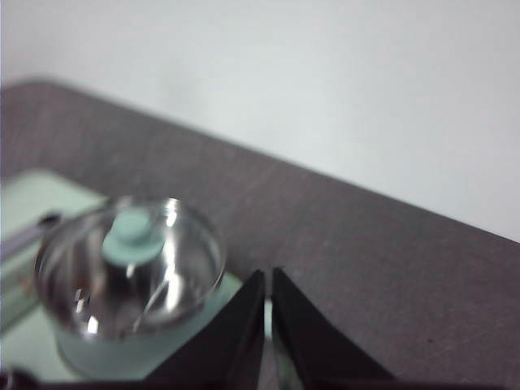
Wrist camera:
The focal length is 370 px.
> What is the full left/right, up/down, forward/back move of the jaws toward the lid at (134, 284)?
125 millimetres left, 133 millimetres down and 187 millimetres forward to get there.
